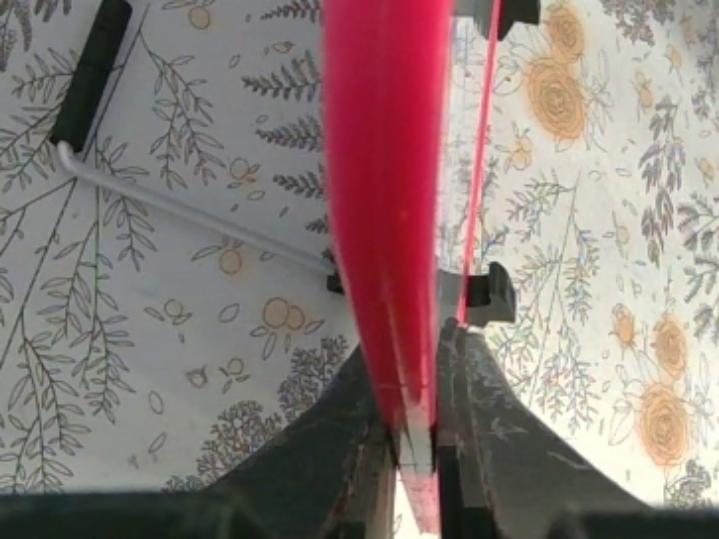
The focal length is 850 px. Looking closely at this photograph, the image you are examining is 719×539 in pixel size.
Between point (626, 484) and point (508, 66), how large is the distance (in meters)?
0.21

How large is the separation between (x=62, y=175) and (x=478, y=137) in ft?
0.59

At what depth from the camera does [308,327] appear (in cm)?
30.9

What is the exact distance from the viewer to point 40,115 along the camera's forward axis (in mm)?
269

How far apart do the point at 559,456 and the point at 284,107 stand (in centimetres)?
25.2

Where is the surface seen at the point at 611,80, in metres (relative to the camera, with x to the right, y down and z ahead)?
(0.135, -0.102, 0.444)

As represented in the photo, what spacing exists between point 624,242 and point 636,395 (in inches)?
3.04

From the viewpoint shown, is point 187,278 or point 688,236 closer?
point 187,278

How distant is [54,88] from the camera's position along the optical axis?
27.3cm

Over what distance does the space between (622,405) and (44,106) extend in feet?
0.93

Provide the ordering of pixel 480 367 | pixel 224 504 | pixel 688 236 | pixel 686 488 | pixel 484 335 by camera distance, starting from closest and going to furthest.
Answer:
pixel 224 504, pixel 480 367, pixel 484 335, pixel 686 488, pixel 688 236

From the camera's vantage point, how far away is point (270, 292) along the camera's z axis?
0.30 metres

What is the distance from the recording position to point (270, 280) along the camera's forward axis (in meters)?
0.30

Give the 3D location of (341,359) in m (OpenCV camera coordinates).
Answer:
(-0.006, 0.033, 0.314)

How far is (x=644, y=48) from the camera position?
47.0cm

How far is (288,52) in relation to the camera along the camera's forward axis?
32.6cm

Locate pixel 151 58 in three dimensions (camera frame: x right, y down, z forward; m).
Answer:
(-0.070, -0.072, 0.293)

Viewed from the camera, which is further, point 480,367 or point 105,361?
point 105,361

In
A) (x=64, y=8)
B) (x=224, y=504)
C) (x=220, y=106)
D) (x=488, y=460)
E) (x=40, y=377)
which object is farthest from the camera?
(x=220, y=106)

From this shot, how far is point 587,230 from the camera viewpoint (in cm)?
40.9

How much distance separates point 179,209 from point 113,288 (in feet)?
0.11

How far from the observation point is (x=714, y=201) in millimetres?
482

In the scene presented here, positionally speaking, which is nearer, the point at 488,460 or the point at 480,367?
the point at 488,460
